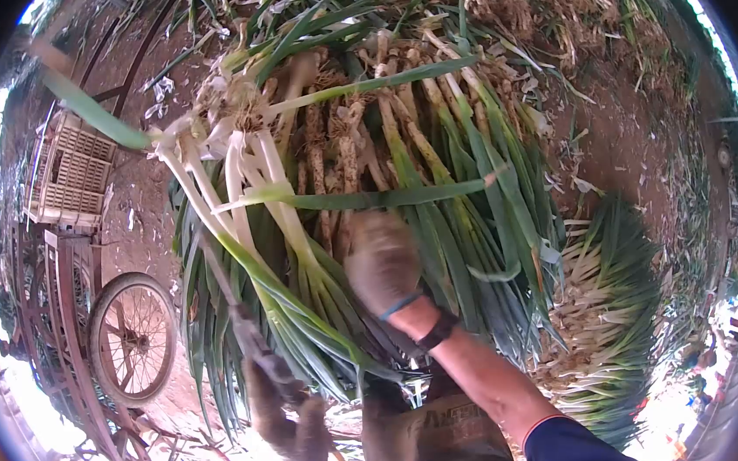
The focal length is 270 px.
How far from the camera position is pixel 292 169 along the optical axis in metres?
0.518

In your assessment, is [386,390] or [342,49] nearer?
[342,49]

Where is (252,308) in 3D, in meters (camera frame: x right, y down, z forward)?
(-0.224, 0.150, 0.467)

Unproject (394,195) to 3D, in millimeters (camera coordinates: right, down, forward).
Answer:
(52, -71, 538)

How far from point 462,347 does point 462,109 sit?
53.5cm

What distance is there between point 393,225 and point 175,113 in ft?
4.898

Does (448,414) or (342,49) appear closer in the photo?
(448,414)

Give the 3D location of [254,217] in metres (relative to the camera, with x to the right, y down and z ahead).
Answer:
(-0.204, -0.023, 0.448)

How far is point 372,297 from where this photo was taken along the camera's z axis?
0.381 metres

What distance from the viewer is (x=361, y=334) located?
0.575m

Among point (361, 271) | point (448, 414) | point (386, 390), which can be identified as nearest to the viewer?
point (361, 271)

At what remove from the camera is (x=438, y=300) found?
2.002 feet

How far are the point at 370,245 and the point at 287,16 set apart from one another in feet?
4.470

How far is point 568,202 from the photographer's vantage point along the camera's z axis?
48.20 inches

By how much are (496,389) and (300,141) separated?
59.1 centimetres

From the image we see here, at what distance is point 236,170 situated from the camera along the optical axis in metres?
0.383

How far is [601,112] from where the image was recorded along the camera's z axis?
1.162 m

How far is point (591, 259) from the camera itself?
3.623 feet

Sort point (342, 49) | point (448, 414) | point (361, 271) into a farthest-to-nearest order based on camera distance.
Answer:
1. point (342, 49)
2. point (448, 414)
3. point (361, 271)

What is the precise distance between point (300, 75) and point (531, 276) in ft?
2.146

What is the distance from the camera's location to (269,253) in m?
0.500

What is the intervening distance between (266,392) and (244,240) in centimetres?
27.0
